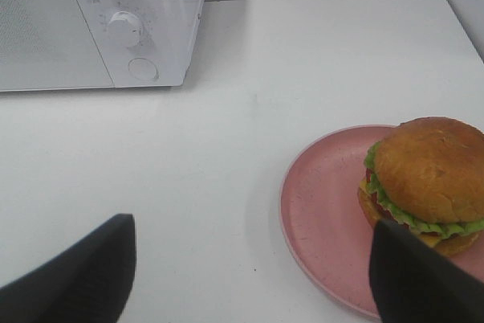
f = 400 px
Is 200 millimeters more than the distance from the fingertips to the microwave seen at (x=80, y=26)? No.
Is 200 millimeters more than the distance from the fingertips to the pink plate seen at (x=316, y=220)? No.
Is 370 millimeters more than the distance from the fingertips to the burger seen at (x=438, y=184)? Yes.
